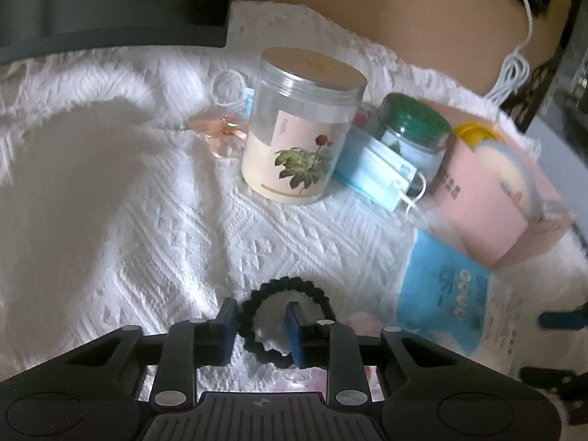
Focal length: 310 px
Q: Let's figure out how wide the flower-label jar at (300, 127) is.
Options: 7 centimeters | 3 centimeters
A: 7 centimeters
